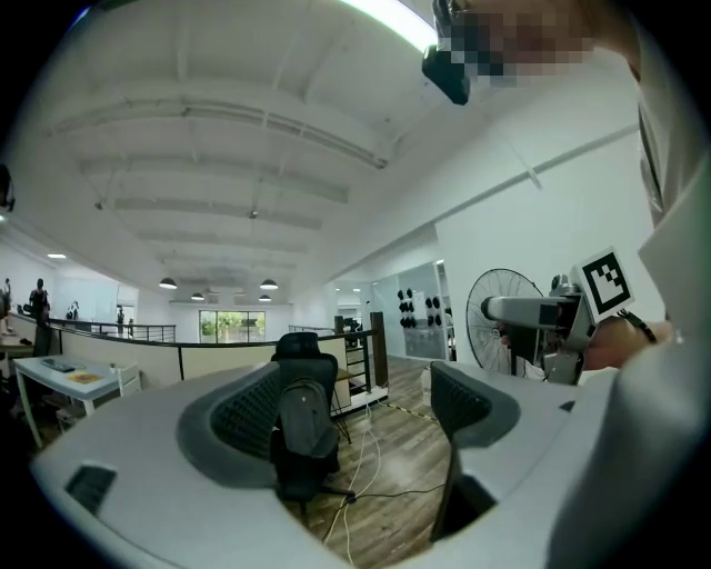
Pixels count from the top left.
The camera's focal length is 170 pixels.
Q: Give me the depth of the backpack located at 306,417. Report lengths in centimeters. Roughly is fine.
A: 78 cm
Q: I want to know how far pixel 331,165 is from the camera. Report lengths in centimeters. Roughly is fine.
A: 244 cm
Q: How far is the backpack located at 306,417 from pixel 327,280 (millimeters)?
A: 3493 mm
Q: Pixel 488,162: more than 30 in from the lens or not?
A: yes
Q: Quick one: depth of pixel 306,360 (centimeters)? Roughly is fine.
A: 103 cm
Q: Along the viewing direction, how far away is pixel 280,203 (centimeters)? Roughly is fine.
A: 332 cm
